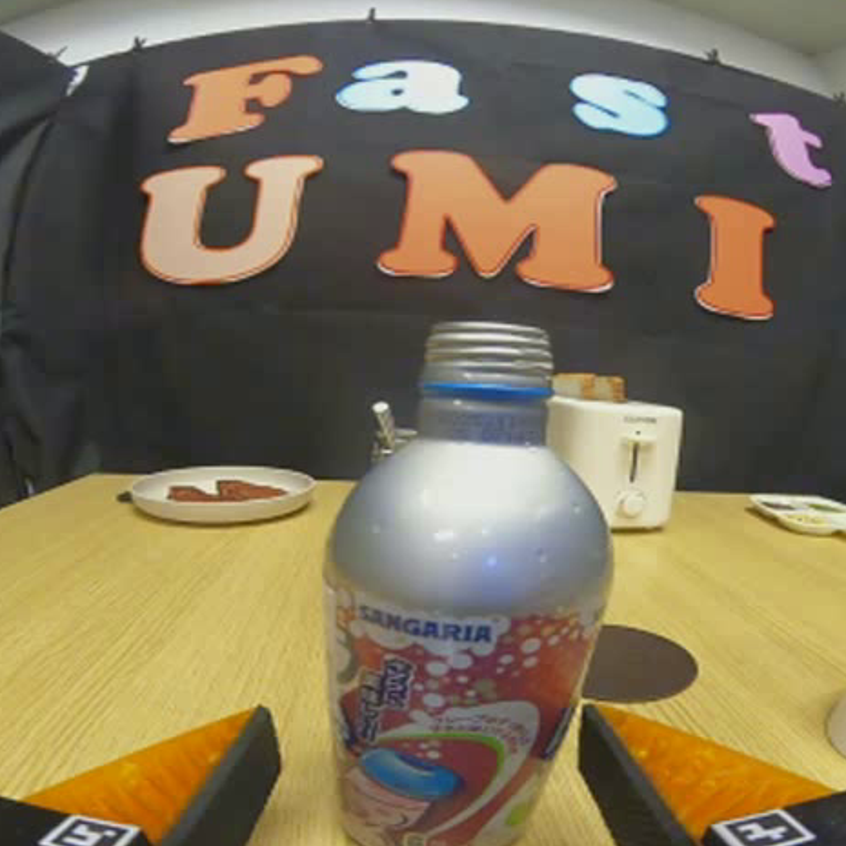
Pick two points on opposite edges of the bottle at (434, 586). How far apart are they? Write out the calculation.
Real size ≈ 6.0 cm
Endpoints: (326, 560), (600, 628)
Size in pixels = √((600 - 326)² + (628 - 560)²) = 282 px
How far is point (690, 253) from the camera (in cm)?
67.4
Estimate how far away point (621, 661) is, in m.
0.27
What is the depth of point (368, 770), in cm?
13.2
